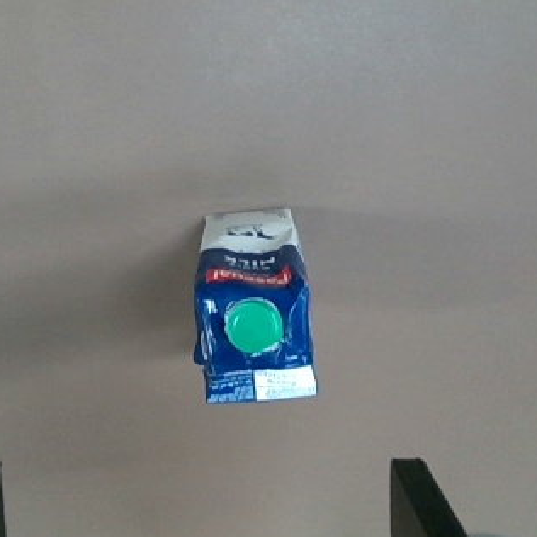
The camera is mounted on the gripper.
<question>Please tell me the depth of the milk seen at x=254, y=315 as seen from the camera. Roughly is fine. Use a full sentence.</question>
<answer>The image puts the milk seen at x=254, y=315 at a depth of 39 cm.</answer>
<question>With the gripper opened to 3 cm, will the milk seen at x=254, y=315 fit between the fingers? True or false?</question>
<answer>False.</answer>
